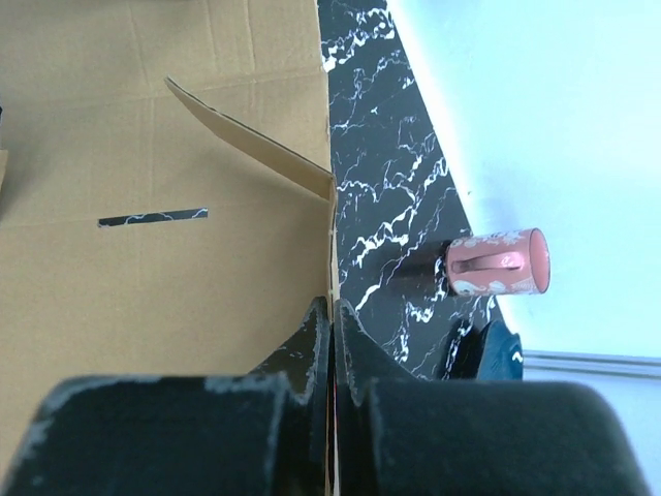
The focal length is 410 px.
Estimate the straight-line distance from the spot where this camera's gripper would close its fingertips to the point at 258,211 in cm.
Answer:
6.2

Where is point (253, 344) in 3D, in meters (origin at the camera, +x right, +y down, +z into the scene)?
(-0.036, 0.041, 0.181)

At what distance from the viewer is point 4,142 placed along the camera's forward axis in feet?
0.67

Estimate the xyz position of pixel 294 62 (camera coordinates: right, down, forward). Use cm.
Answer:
(-1.8, -8.7, 18.4)

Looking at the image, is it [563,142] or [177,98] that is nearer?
[177,98]

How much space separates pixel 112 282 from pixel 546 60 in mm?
540

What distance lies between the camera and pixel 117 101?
19.5 centimetres

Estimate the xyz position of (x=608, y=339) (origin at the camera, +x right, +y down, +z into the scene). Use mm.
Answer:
(464, 147, 678)

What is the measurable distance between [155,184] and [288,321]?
9.2 cm

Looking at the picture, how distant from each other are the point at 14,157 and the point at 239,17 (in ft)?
0.45

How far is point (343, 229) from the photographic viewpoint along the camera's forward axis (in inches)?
16.46

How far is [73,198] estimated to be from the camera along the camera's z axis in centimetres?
20.2

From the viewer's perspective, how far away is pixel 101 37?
194mm

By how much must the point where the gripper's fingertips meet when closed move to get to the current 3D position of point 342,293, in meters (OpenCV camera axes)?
(0.010, 0.022, 0.258)

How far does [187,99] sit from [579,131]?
52.1cm

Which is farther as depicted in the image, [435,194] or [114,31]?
[435,194]

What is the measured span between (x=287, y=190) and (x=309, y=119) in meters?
0.03

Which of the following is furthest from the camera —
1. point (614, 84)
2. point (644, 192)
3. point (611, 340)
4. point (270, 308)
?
point (611, 340)

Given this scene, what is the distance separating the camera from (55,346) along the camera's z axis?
0.666 ft

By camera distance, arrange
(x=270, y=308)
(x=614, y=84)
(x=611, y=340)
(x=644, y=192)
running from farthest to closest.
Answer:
(x=611, y=340) → (x=644, y=192) → (x=614, y=84) → (x=270, y=308)

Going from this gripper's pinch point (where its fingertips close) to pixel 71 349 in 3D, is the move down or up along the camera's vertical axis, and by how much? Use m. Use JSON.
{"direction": "down", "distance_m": 0.029}

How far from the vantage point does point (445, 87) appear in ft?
1.90

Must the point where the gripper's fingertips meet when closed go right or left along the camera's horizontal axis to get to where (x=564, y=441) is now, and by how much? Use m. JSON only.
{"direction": "right", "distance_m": 0.019}

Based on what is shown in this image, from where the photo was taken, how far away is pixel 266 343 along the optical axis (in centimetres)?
18.0

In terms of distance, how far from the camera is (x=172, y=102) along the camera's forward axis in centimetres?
19.2

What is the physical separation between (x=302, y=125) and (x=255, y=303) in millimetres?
83

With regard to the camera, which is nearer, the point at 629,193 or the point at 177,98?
the point at 177,98
